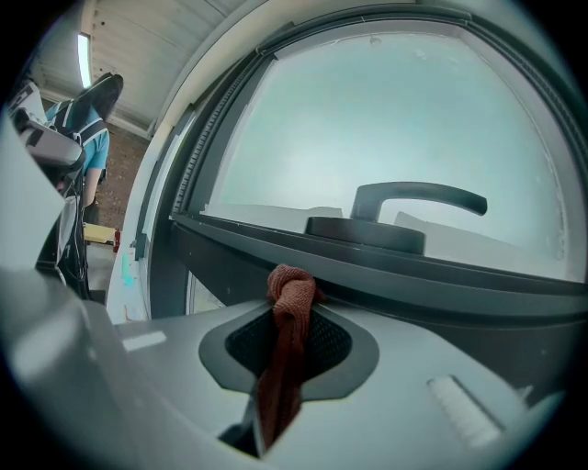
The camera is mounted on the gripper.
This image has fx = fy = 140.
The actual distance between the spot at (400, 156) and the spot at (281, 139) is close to 21.1 centimetres.
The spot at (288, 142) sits 23.6 centimetres from the camera.
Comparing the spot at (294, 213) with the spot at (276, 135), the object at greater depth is the spot at (276, 135).
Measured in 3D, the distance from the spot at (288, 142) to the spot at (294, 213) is 14.6 centimetres.
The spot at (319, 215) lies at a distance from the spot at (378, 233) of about 8.1 centimetres.
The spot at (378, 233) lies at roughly 10.9 centimetres from the camera.
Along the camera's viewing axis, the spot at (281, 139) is 24.6 centimetres out.
